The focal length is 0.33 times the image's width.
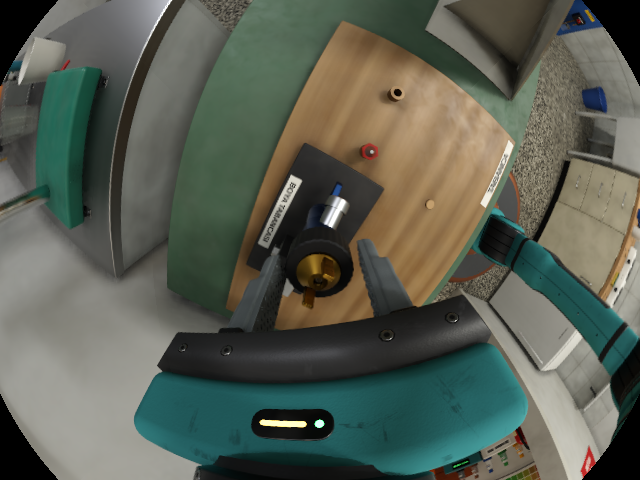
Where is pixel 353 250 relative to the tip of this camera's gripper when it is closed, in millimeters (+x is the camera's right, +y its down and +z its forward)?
(50, 2, 165)

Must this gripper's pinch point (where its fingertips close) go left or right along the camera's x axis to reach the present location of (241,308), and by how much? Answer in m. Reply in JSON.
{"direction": "left", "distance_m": 0.040}

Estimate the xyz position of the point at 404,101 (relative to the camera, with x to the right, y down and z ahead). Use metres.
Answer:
(0.113, -0.184, 0.228)

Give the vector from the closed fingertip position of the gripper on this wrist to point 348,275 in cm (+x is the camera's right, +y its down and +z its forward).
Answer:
(1.8, 0.9, -1.4)

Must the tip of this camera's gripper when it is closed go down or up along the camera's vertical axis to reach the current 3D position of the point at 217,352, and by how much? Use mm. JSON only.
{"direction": "down", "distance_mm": 23}

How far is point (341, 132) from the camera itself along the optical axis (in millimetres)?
250

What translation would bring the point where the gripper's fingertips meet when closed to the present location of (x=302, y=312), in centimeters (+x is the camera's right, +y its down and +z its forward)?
(-3.2, 11.6, 21.7)

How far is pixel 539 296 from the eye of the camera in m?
0.91

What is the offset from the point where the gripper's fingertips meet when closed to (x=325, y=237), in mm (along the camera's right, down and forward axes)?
(3, -16, -20)

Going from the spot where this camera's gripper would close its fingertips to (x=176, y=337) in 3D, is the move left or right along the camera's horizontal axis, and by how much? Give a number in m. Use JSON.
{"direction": "left", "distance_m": 0.058}

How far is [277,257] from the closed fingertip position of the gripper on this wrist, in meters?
0.03

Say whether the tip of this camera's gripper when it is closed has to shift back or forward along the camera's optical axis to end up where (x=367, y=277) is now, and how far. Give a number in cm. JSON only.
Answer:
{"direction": "back", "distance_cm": 4.6}

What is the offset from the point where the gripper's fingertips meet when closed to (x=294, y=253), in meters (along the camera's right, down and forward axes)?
(-0.016, -0.006, -0.020)

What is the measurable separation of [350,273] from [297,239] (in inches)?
1.64

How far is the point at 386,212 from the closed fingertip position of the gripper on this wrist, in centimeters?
17.7

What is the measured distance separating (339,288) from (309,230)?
44 mm

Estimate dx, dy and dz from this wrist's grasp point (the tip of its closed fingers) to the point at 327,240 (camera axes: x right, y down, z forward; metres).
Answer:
(0.004, -0.014, -0.023)

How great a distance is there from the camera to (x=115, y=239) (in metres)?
0.30

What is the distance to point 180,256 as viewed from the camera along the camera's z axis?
34.2 centimetres

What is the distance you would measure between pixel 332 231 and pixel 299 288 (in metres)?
0.04
